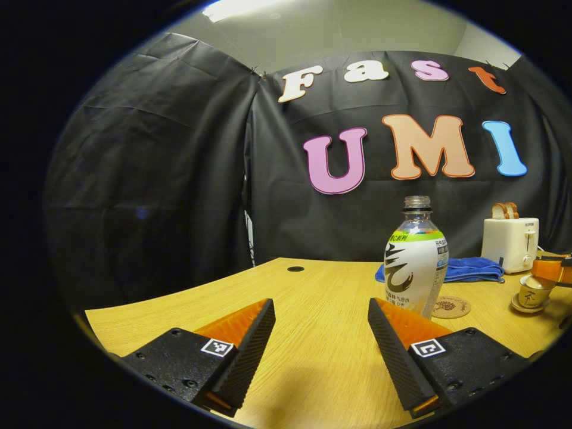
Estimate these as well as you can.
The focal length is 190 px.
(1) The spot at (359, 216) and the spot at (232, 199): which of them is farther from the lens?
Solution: Given the spot at (359, 216) and the spot at (232, 199), the farther one from the lens is the spot at (232, 199).
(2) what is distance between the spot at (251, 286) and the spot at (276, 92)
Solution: The actual distance between the spot at (251, 286) and the spot at (276, 92) is close to 98cm.
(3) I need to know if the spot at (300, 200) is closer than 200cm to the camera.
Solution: Yes
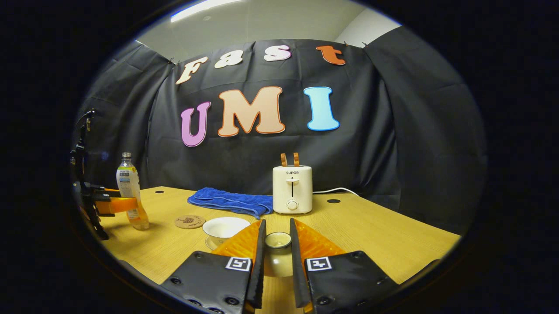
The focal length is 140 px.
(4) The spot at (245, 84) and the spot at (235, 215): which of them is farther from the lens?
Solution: Given the spot at (245, 84) and the spot at (235, 215), the farther one from the lens is the spot at (245, 84).
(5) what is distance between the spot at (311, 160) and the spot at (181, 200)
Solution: The actual distance between the spot at (311, 160) and the spot at (181, 200) is close to 67cm.
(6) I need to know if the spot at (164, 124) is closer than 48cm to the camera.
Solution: No
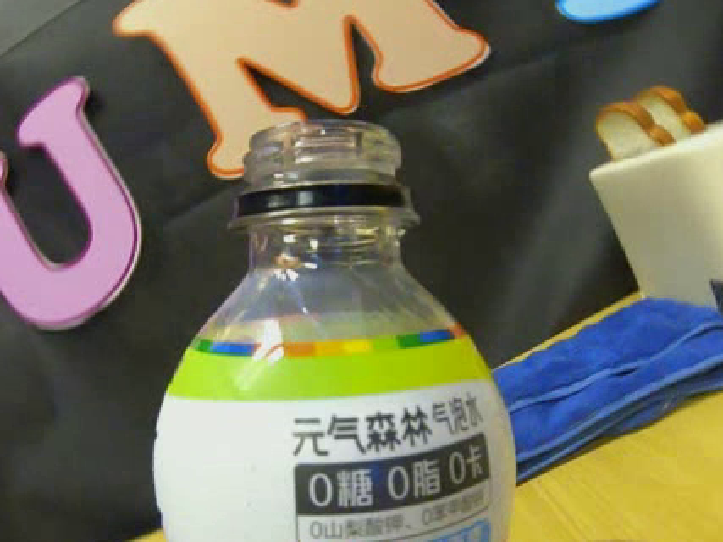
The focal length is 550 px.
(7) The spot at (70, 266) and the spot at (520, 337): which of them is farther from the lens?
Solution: Given the spot at (70, 266) and the spot at (520, 337), the farther one from the lens is the spot at (520, 337).
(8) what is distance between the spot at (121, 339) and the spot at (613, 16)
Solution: The actual distance between the spot at (121, 339) and the spot at (613, 16) is close to 76cm.
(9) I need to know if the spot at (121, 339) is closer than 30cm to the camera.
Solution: No
